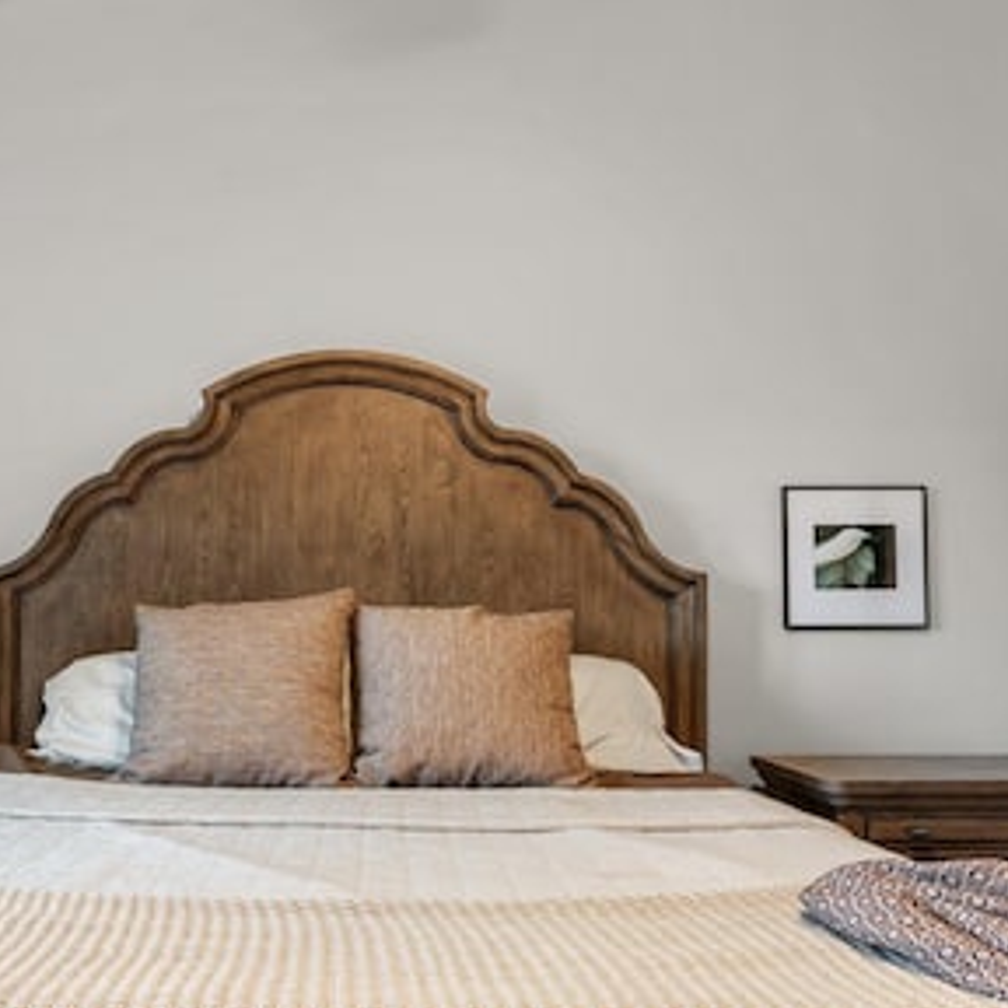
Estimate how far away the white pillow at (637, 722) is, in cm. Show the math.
Endpoints: (583, 756), (701, 756)
True size ≈ 26.7 cm
Size in pixels = 701 - 583 = 118 px
Focal length ≈ 1270 px
Depth = focal length * true size / size in pixels = 1270 * 26.7 / 118 = 287.4 cm
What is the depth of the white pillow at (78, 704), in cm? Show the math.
Endpoints: (92, 655), (92, 770)
True size ≈ 26.1 cm
Size in pixels = 770 - 655 = 115 px
Depth = focal length * true size / size in pixels = 1270 * 26.1 / 115 = 288.2 cm
